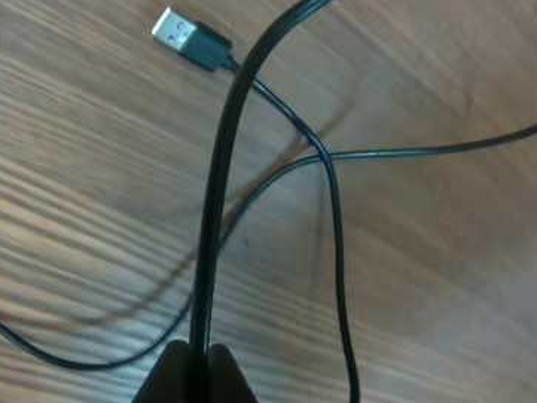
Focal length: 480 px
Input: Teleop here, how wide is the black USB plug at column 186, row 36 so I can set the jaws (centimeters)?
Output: 1.4cm
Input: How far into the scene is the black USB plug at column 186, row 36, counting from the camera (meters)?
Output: 0.182m
